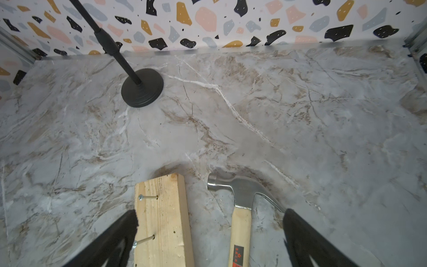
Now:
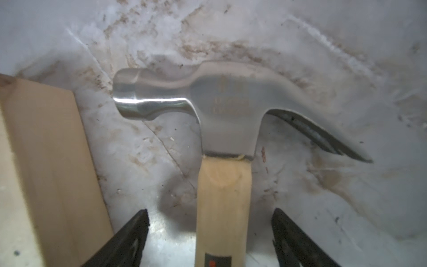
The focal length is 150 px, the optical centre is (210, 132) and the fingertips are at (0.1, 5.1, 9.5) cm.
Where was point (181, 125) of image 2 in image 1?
[224, 194]
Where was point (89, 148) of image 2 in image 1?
[186, 200]
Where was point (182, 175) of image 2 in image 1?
[224, 216]
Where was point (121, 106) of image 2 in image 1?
[209, 186]
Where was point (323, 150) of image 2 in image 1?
[279, 211]
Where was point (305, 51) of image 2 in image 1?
[270, 172]
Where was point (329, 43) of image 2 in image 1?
[278, 171]
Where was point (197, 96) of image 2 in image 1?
[234, 185]
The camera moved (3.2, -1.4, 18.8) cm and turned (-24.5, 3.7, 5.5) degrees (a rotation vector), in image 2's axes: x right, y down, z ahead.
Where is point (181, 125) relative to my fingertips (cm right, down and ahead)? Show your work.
Match in image 1: (224, 194)
Lens distortion: small
Without the rotation = (224, 194) rotated by (24.5, -3.7, -5.5) degrees = (216, 126)
Parallax in x = 216 - 181 = 35 px
Pixels from centre = 216 - 210 = 6 px
Depth = (focal length * move right - pixels from centre * move ahead) / parallax = (150 * 3.2 - 6 * 18.8) / 35 = (480 - 112.8) / 35 = 367.2 / 35 = 10.5 cm
Right of the camera = (x - centre x) * depth / focal length = (181 - 210) * 10.5 / 150 = -2.0 cm
Down from the camera = (y - centre y) * depth / focal length = (125 - 132) * 10.5 / 150 = -0.5 cm
Offset = (right, down, depth) - fingertips = (-2.0, -0.5, 10.5) - (0.1, 5.1, 9.5) = (-2.1, -5.6, 1.0) cm
Between the fingers? no
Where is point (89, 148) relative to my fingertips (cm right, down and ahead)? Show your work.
Match in image 1: (186, 200)
Lens distortion: small
Without the rotation = (186, 200) rotated by (24.5, -3.7, -5.5) degrees = (182, 134)
Parallax in x = 182 - 89 = 93 px
Pixels from centre = 182 - 210 = -28 px
Depth = (focal length * move right - pixels from centre * move ahead) / parallax = (150 * 3.2 - (-28) * 18.8) / 93 = (480 - (-526.4)) / 93 = 1006.4 / 93 = 10.8 cm
Right of the camera = (x - centre x) * depth / focal length = (89 - 210) * 10.8 / 150 = -8.7 cm
Down from the camera = (y - centre y) * depth / focal length = (148 - 132) * 10.8 / 150 = 1.2 cm
Offset = (right, down, depth) - fingertips = (-8.7, 1.2, 10.8) - (0.1, 5.1, 9.5) = (-8.8, -3.9, 1.3) cm
Between the fingers? no
